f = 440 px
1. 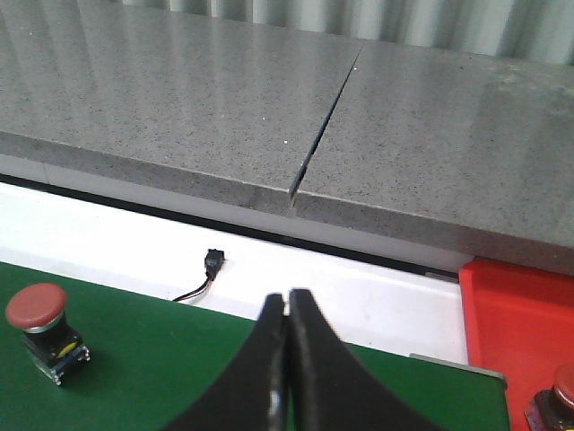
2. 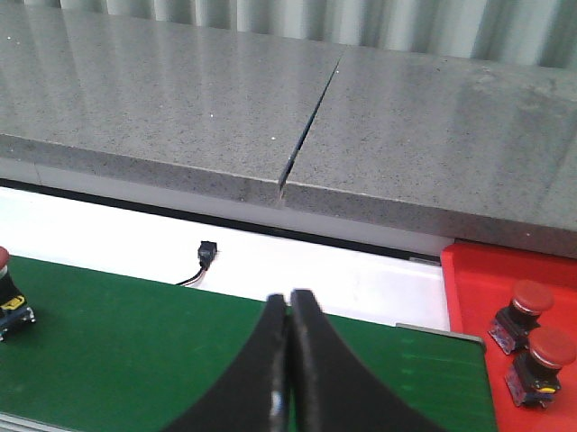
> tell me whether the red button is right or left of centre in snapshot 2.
Right
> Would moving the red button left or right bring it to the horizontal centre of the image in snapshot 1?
Right
